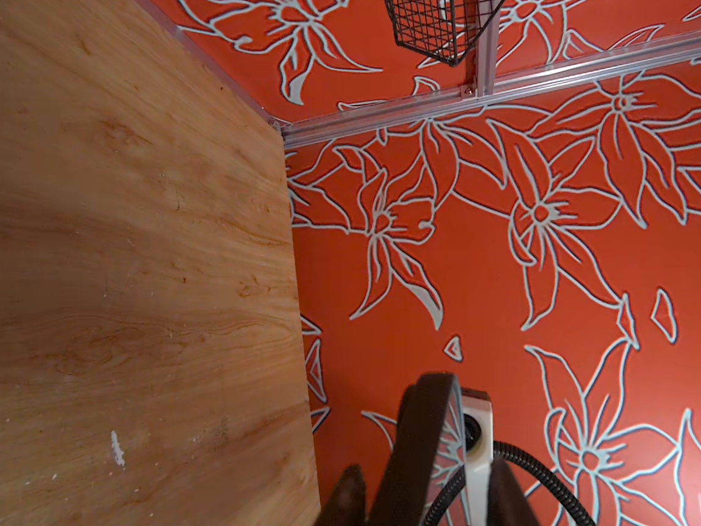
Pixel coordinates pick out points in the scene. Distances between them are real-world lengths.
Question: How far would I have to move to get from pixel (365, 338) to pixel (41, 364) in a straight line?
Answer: That's roughly 52.4 cm.

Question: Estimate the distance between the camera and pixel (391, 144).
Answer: Roughly 80.3 cm from the viewpoint.

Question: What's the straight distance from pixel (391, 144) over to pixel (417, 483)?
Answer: About 77.7 cm.

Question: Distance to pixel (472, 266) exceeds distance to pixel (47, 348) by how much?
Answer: by 40.5 cm

